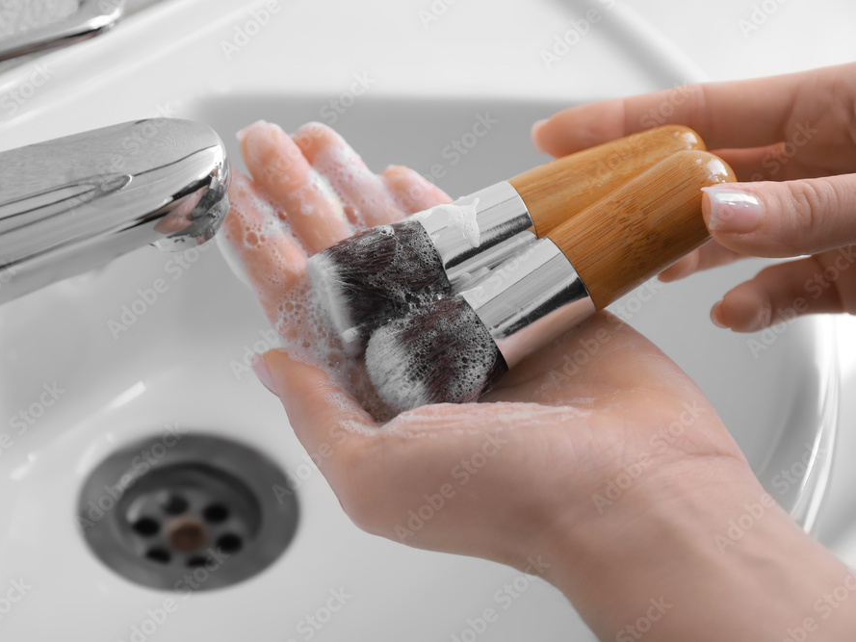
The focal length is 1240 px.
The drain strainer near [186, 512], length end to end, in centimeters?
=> 7.1 centimetres or so.
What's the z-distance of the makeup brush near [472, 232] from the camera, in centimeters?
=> 35.3 centimetres or so.
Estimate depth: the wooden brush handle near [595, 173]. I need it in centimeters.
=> 37.0 centimetres or so.
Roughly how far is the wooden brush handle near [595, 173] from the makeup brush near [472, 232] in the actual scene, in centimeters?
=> About 4.6 centimetres.
